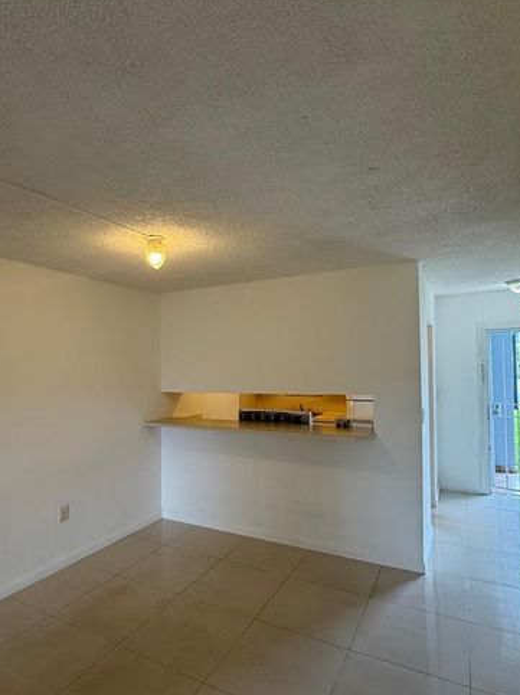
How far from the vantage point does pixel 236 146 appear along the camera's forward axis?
155cm

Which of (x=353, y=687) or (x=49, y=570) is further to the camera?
(x=49, y=570)

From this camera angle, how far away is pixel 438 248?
3009 millimetres

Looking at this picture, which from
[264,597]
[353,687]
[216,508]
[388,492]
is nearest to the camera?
[353,687]

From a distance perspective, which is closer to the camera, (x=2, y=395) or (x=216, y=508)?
(x=2, y=395)

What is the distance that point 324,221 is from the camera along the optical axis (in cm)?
237

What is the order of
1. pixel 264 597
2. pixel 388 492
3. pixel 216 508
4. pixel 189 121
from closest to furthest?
pixel 189 121
pixel 264 597
pixel 388 492
pixel 216 508

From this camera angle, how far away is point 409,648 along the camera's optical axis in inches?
92.2

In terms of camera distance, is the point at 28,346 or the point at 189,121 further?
the point at 28,346

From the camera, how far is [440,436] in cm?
540

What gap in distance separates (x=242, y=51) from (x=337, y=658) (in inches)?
107

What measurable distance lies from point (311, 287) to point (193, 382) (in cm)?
147

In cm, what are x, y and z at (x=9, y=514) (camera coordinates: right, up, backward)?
(-178, -118, -283)

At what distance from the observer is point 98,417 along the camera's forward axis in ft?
11.7

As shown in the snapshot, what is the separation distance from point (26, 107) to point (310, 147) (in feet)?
3.12

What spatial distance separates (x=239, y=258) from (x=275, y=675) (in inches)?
98.5

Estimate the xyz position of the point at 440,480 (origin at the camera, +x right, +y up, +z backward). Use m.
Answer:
(2.20, -1.66, -5.37)

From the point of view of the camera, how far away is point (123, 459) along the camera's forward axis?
3.82 meters

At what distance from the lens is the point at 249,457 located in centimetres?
390

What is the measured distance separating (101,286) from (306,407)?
220cm

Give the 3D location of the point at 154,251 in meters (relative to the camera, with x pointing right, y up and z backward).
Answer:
(-0.60, 0.53, -2.34)

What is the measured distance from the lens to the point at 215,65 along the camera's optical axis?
1.13 m

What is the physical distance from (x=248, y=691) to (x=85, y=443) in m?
2.20
